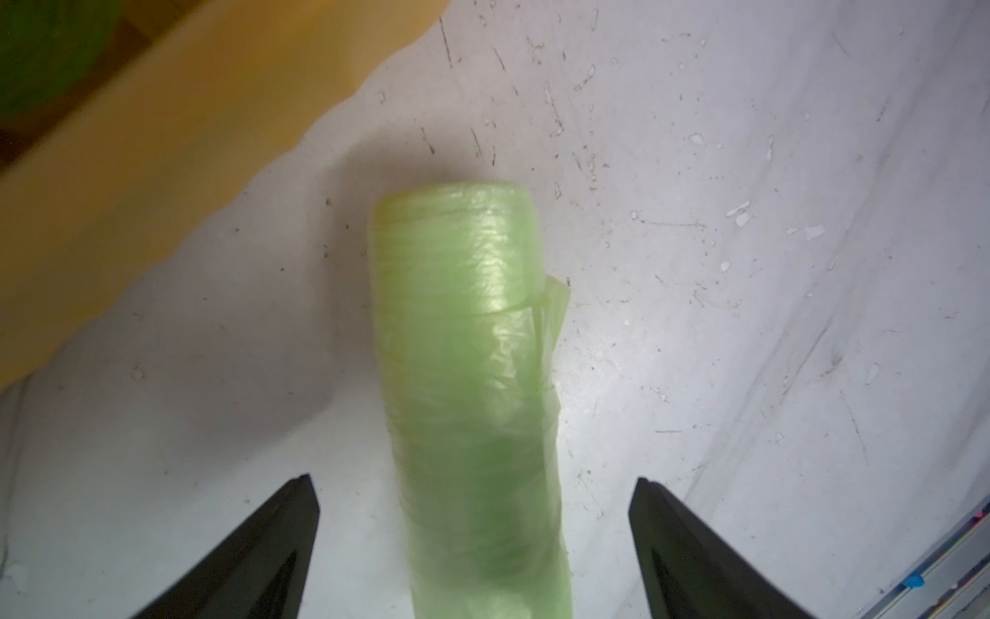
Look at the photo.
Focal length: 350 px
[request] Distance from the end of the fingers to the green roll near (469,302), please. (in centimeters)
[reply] 5.3 cm from the fingertips.
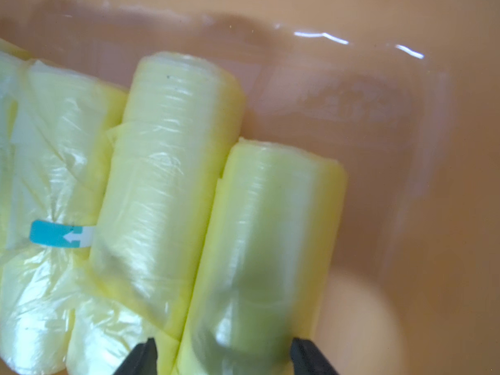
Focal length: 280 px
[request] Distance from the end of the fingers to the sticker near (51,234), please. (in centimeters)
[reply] 8.6 cm from the fingertips.
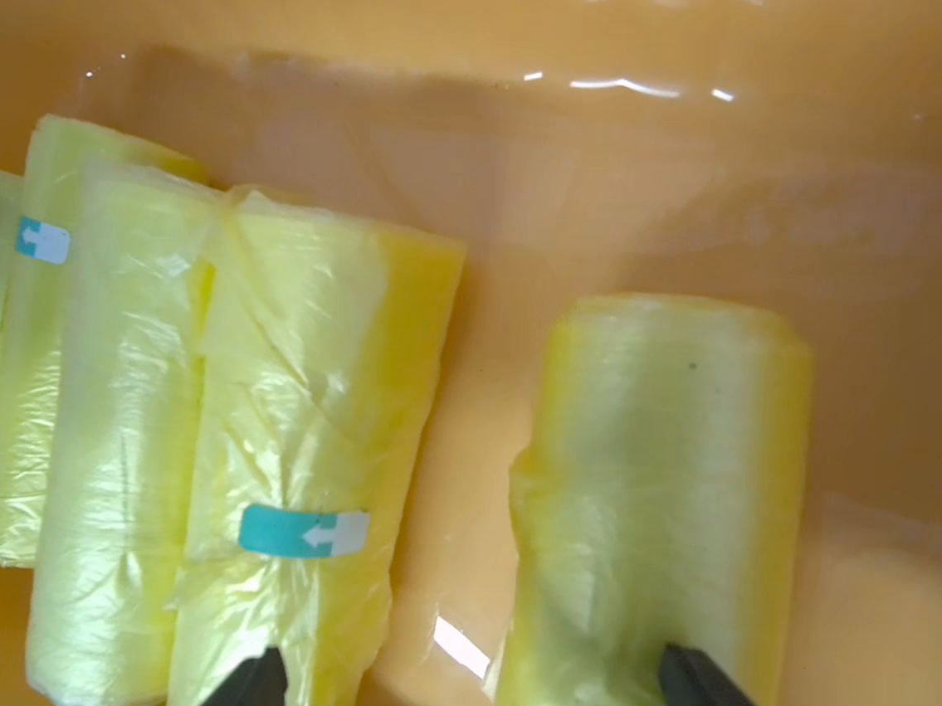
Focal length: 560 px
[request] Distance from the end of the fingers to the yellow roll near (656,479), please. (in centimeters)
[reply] 4.6 cm from the fingertips.
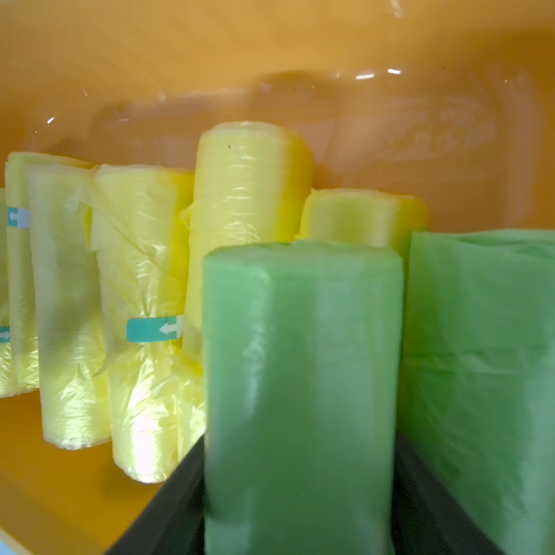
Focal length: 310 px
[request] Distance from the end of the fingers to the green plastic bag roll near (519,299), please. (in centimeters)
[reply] 7.1 cm from the fingertips.
